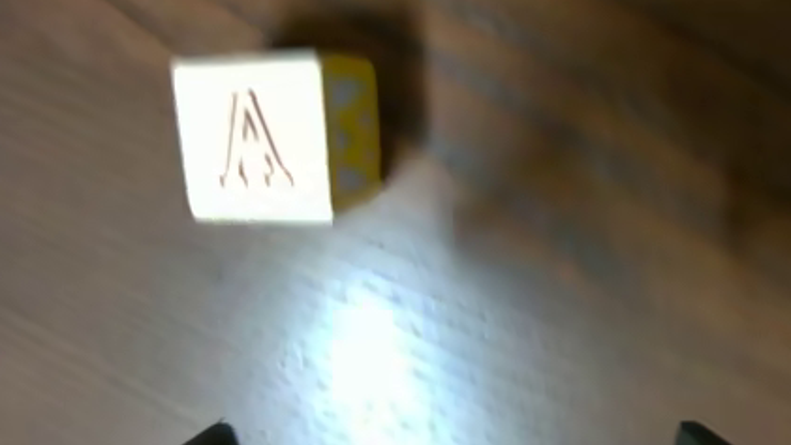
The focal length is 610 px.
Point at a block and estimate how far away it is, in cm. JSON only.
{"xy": [279, 136], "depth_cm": 11.1}
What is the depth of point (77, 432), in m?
0.18
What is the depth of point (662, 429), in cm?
14.1
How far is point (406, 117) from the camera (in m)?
0.14
